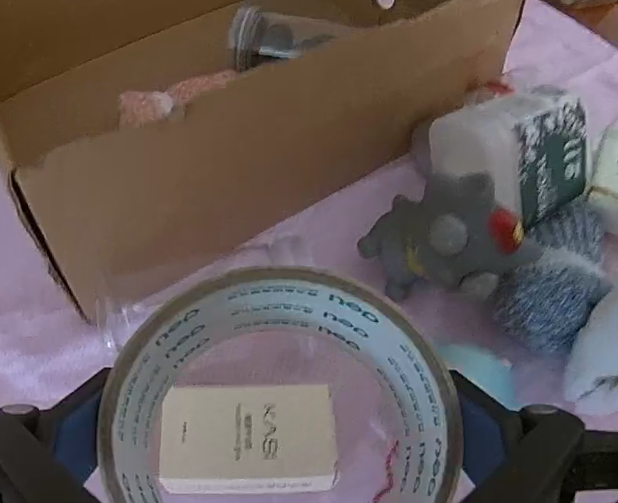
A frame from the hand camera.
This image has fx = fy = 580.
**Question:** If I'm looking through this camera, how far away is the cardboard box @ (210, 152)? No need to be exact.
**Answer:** 23 centimetres.

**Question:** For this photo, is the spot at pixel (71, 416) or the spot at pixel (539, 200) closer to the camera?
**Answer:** The spot at pixel (71, 416).

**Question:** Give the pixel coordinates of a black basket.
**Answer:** I can't tell, because I don't see any black basket.

